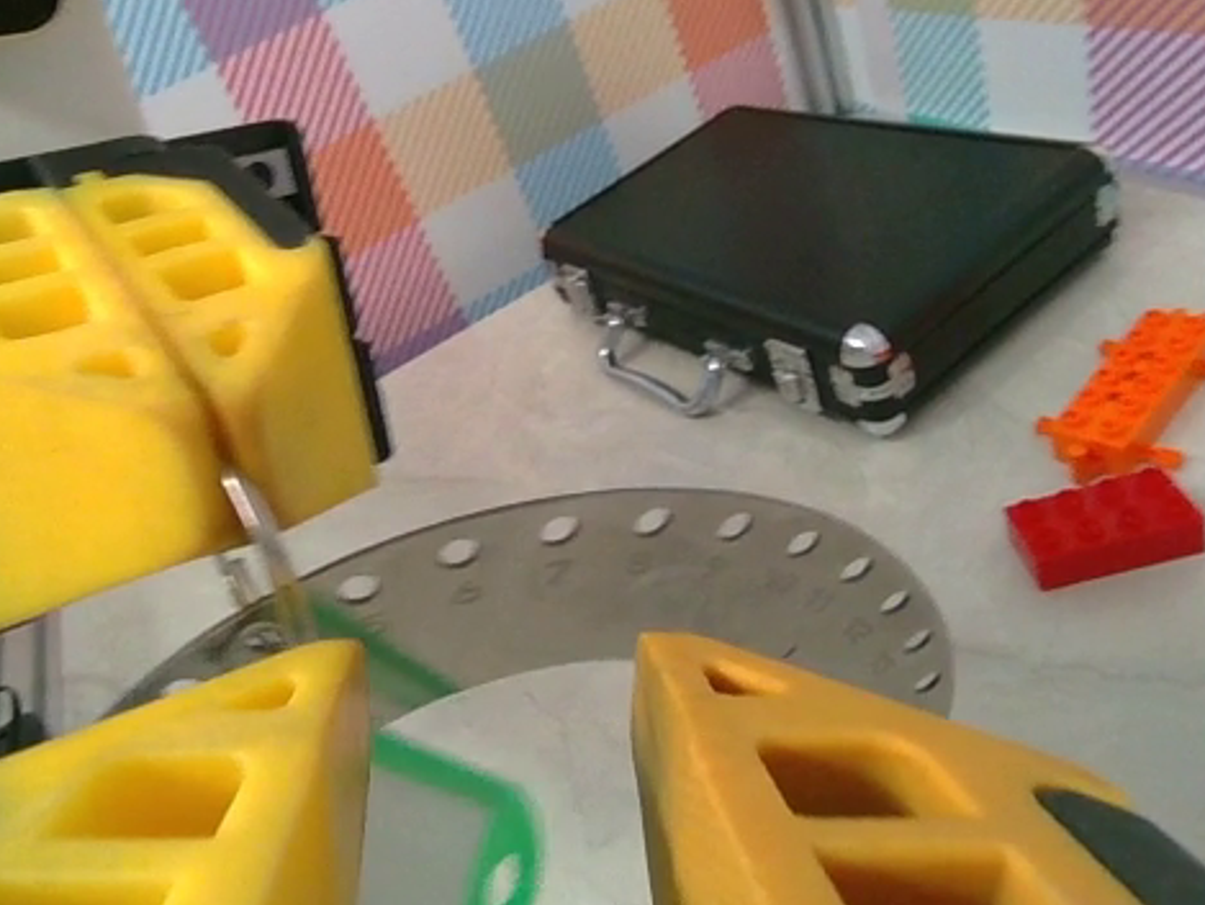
### Is the red block small enough across to fit a 10 millimeters opening?
no

### which is deeper the red block or the black case near (838, 258)
Answer in a sentence.
Checking the red block against the black case near (838, 258), the farther from the camera turns out to be the black case.

### With the gripper opened to 200 millimeters, will the black case near (838, 258) fit between the fingers?
no

### What distance separates the red block near (1136, 520) from the black case near (838, 258), in millimetres? Answer in a sentence.
The straight-line distance between the red block near (1136, 520) and the black case near (838, 258) is 197 millimeters.

